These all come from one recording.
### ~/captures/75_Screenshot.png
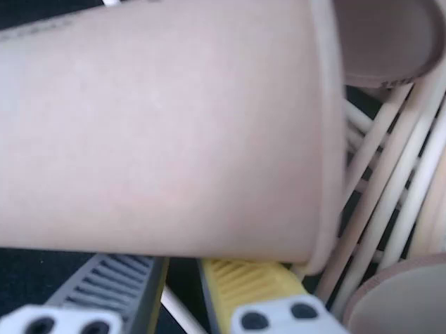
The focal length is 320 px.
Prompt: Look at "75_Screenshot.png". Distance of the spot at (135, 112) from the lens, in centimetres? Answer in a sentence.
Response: The depth at the spot at (135, 112) is 6.8cm.

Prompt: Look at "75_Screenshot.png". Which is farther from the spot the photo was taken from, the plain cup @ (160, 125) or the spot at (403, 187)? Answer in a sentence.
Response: Between the plain cup @ (160, 125) and the spot at (403, 187), the more distant from the lens is the spot at (403, 187).

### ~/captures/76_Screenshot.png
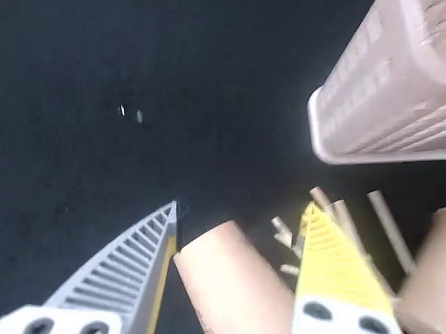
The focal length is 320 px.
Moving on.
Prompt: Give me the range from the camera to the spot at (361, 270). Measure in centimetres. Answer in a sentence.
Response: The distance from the camera to the spot at (361, 270) is 9.3cm.

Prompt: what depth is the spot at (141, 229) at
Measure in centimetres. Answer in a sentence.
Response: The spot at (141, 229) has a depth from the camera of 11.0cm.

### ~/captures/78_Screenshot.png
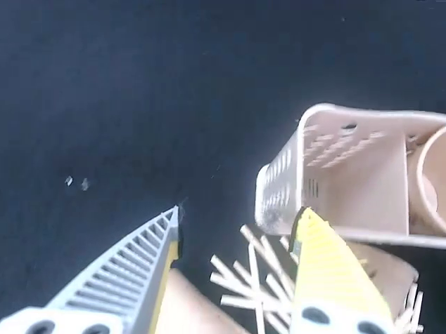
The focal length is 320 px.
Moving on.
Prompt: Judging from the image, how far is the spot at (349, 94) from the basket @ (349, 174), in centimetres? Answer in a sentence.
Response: The direct distance between the spot at (349, 94) and the basket @ (349, 174) works out to 11.2cm.

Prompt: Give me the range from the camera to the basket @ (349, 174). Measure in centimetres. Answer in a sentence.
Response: Measured from the camera, the basket @ (349, 174) is 29.5cm away.

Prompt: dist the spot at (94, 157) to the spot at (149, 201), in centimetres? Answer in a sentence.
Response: The distance of the spot at (94, 157) from the spot at (149, 201) is about 7.4cm.

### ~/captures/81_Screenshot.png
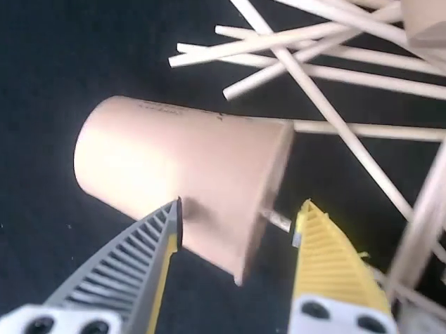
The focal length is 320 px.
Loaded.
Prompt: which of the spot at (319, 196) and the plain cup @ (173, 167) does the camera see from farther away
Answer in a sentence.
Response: In this photo, of the spot at (319, 196) and the plain cup @ (173, 167), the more distant one is the spot at (319, 196).

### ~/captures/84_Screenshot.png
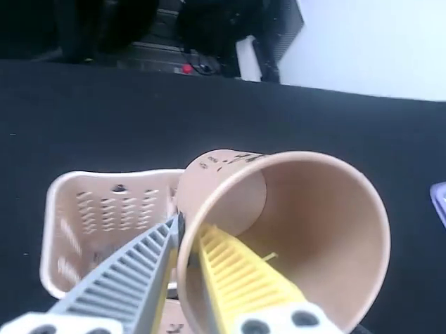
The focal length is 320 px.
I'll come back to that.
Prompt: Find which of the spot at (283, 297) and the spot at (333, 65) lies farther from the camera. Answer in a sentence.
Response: Of the spot at (283, 297) and the spot at (333, 65), the one sitting further away is the spot at (333, 65).

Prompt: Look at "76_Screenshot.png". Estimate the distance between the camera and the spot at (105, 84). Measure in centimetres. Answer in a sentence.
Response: Seen from the camera, the spot at (105, 84) lies at a depth of 28.5cm.

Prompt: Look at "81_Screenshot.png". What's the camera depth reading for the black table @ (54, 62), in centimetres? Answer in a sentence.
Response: The black table @ (54, 62) has a depth from the camera of 19.7cm.

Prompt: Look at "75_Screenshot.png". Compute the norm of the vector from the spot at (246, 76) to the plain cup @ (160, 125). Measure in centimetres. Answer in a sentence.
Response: The segment joining the spot at (246, 76) and the plain cup @ (160, 125) has a length of 2.1cm.

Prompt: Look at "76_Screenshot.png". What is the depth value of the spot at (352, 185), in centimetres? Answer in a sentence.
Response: Seen from the camera, the spot at (352, 185) lies at a depth of 26.3cm.

